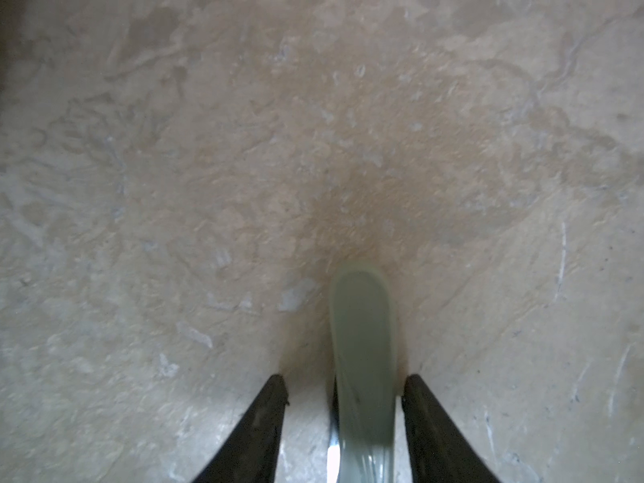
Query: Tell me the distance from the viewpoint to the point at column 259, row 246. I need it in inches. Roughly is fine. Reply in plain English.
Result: In camera coordinates, the point at column 259, row 246 has a depth of 4 in.
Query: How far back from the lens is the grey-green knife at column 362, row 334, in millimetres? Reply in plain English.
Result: In this image, the depth of the grey-green knife at column 362, row 334 is roughly 91 mm.
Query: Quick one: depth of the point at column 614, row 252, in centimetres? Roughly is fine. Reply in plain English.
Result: The point at column 614, row 252 lies at roughly 9 cm from the camera.
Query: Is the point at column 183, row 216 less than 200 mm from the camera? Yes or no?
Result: Yes.
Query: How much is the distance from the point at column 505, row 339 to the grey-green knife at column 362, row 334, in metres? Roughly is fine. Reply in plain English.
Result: The point at column 505, row 339 and the grey-green knife at column 362, row 334 are 0.05 m apart.
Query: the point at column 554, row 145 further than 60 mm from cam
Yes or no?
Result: Yes.
